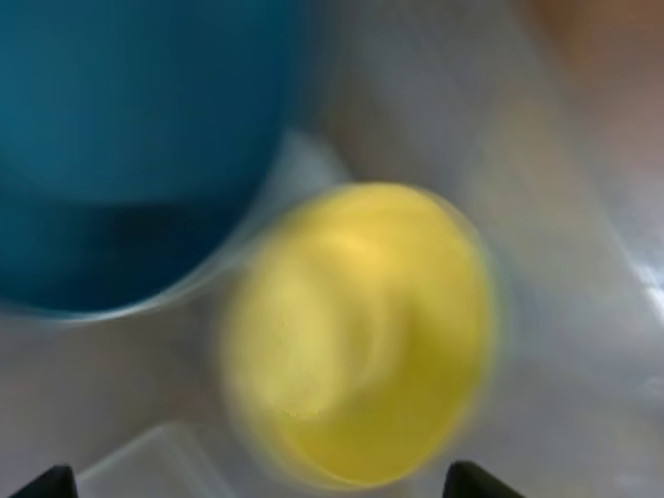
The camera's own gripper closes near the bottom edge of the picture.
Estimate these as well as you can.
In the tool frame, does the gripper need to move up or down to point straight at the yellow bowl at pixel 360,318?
To aim directly at the yellow bowl at pixel 360,318, the end effector must shift, in its own frame, down.
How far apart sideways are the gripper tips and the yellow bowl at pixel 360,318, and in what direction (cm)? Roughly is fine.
Roughly 4 centimeters right for the yellow bowl at pixel 360,318.
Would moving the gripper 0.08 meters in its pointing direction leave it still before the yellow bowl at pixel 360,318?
Yes
